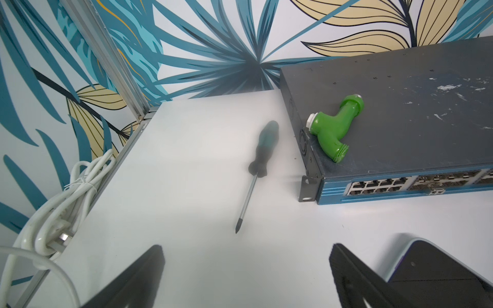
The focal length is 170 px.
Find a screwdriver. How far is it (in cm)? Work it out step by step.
Location: (269, 134)
Endpoints: (237, 233), (274, 120)
Apparent span = sqrt((274 - 237)^2 + (233 - 120)^2) = 119 px
Actual span: about 16.4 cm
Depth = focal length * actual span / apparent span = 170 * 16.4 / 119 = 23.4 cm
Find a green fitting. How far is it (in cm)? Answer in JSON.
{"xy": [326, 126], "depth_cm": 19.6}
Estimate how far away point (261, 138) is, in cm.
25.7
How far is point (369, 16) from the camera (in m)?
0.328
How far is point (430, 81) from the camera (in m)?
0.268
